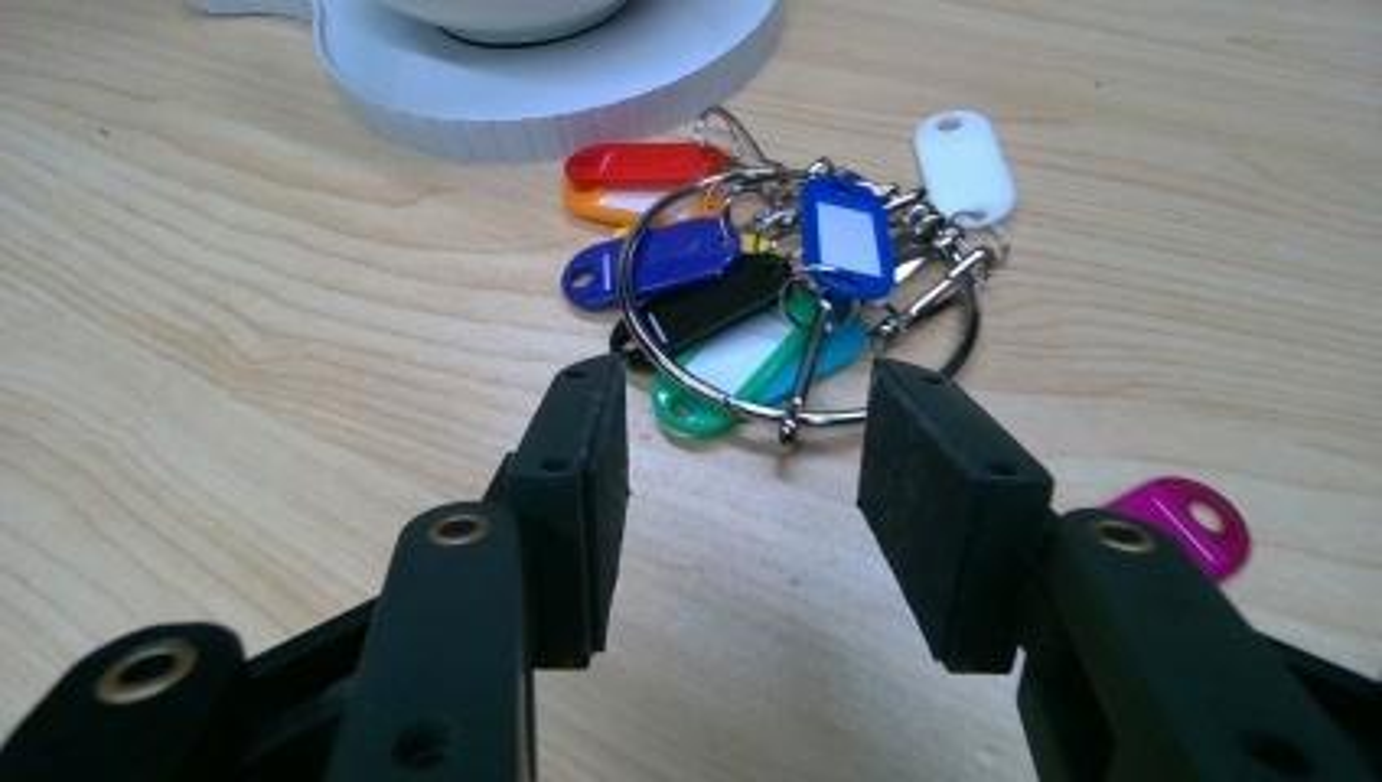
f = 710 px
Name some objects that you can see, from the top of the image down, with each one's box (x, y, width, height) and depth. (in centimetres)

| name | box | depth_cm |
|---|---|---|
| white round base | [192, 0, 590, 163] | 21.9 |
| white key tag | [916, 111, 101, 117] | 19.4 |
| red key tag | [564, 143, 166, 46] | 20.9 |
| metal key ring | [616, 166, 251, 261] | 16.9 |
| blue key tag | [802, 176, 94, 124] | 16.8 |
| orange key tag | [564, 182, 160, 46] | 19.9 |
| blue key tag | [561, 218, 179, 92] | 18.0 |
| black key tag | [610, 254, 182, 114] | 17.2 |
| green key tag | [652, 313, 156, 124] | 16.5 |
| blue key tag | [753, 316, 117, 88] | 16.7 |
| magenta key tag | [1108, 476, 144, 104] | 14.2 |

